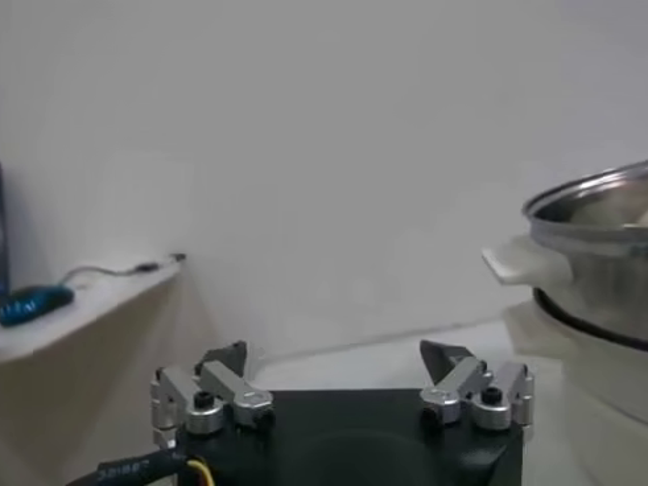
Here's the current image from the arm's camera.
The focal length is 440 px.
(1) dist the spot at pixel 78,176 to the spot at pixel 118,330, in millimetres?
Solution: approx 279 mm
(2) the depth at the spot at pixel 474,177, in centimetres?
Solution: I'd estimate 64.8 cm.
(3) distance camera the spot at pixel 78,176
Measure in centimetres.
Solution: I'd say 72.7 cm.
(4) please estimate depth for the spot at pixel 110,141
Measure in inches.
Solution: The depth is 27.9 in.
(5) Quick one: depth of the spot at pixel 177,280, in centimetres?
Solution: Estimated at 73.7 cm.
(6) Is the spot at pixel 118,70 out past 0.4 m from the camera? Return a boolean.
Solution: true
